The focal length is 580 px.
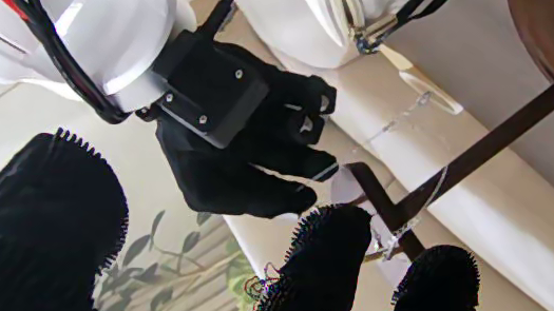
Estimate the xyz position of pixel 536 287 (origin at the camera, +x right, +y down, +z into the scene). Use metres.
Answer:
(0.247, 0.125, 0.530)

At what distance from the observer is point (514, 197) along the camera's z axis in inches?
22.61

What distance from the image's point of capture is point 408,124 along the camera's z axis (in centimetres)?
66.7

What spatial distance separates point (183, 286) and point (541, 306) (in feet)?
1.228

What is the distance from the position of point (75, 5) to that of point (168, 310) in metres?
0.455

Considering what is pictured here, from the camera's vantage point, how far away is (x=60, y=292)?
0.068 m

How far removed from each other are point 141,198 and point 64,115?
0.640 feet

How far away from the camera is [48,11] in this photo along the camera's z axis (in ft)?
0.792

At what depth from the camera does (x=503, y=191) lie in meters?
0.581

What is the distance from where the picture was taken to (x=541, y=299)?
52.6 cm

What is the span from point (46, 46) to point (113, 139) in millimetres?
546

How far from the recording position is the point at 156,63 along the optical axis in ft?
0.932

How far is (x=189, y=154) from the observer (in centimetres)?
35.8

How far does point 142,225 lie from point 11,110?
11.97 inches

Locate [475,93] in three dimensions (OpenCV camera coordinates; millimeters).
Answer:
(215, -67, 605)

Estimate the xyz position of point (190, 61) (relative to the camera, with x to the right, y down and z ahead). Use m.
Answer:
(-0.041, -0.046, 0.284)

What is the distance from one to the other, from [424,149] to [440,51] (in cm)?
11.1

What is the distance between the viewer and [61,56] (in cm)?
25.3
